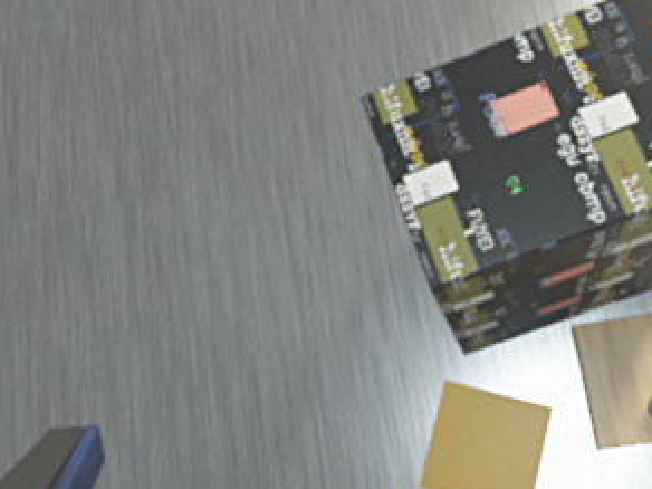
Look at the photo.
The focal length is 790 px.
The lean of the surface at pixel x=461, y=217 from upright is 90 degrees.
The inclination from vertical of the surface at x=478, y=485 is 90 degrees.
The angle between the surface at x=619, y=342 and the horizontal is 0 degrees.
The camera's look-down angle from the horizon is 69 degrees.
